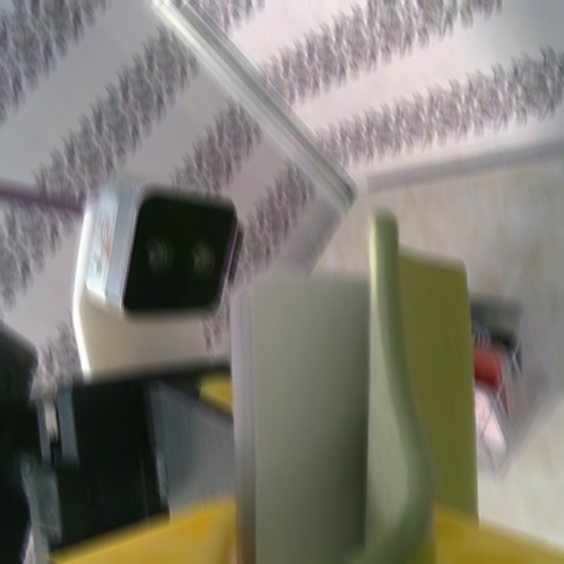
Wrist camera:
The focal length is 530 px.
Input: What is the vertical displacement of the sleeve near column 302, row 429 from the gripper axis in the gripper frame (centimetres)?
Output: 1.8 centimetres up.
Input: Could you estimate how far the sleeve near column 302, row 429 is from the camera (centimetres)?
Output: 8.9 centimetres.
